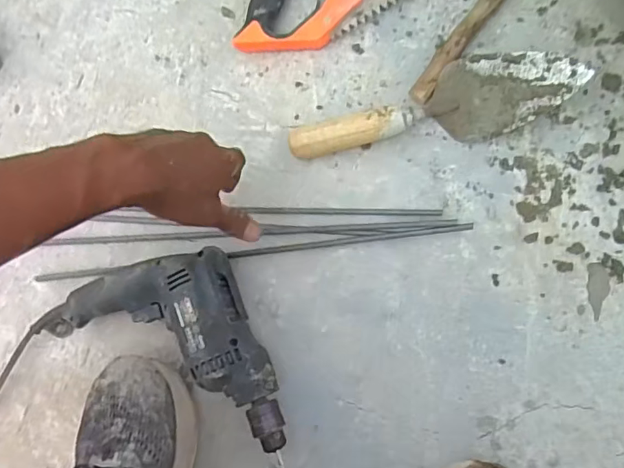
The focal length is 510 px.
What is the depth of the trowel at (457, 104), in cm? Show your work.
Edge pixels: (289, 145), (594, 67)
Physical size ≈ 33.0 cm
Size in the image = √((594 − 289)² + (145 − 67)²) = 315 px
Depth = focal length × physical size / size in the image = 510 × 33.0 / 315 = 53.4 cm
